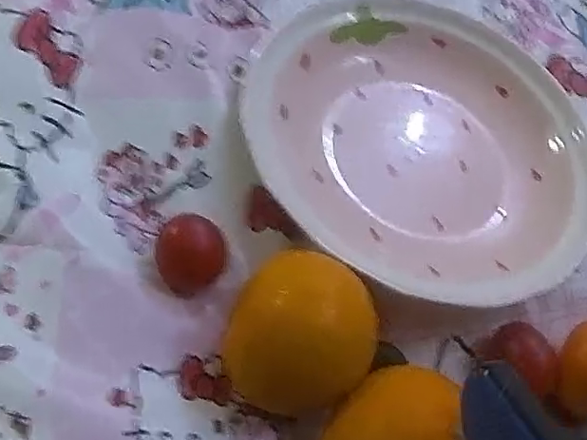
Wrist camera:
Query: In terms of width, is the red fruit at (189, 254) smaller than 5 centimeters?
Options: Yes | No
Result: Yes
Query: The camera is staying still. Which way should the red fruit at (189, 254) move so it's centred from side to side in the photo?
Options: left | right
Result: right
